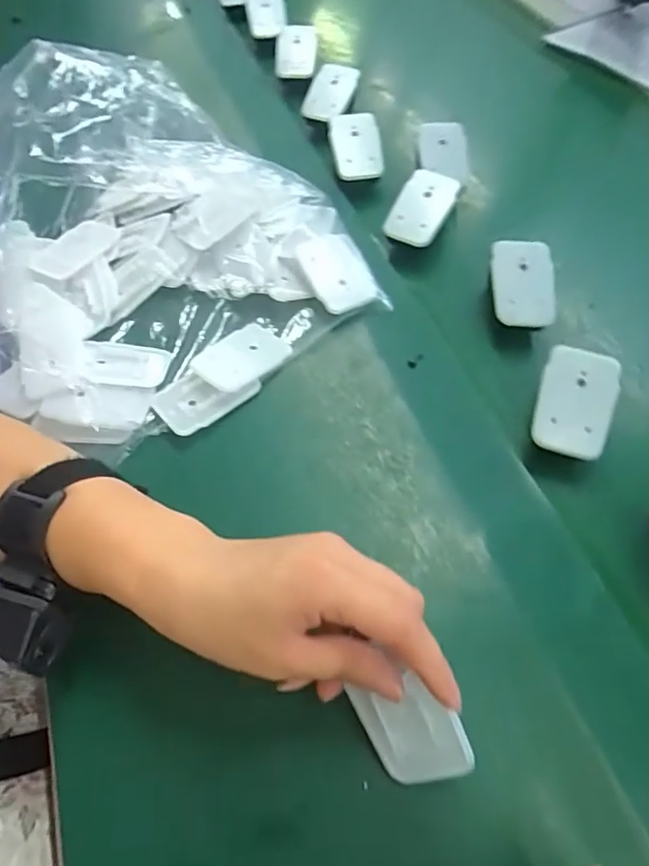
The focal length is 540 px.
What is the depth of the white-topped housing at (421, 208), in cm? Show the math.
Opposite edges: (441, 174), (402, 243)
Actual size ≈ 6.6 cm
Size in pixels = sqrt((441 - 402)^2 + (243 - 174)^2) = 79 px
Distance = focal length * actual size / size in pixels = 540 * 6.6 / 79 = 45.1 cm
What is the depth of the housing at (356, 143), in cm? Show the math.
Opposite edges: (356, 113), (356, 181)
Actual size ≈ 6.3 cm
Size in pixels = 181 - 113 = 68 px
Distance = focal length * actual size / size in pixels = 540 * 6.3 / 68 = 50.0 cm
